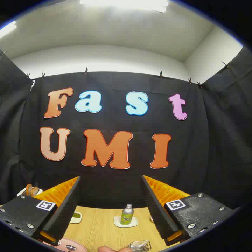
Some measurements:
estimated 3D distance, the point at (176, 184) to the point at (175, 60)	236.7cm
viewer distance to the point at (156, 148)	86.7cm
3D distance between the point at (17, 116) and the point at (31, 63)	144.0cm
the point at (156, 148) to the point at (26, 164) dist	115.8cm
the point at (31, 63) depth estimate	120.0cm
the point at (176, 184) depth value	79.0cm
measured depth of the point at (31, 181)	63.8cm
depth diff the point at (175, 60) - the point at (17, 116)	104.9cm
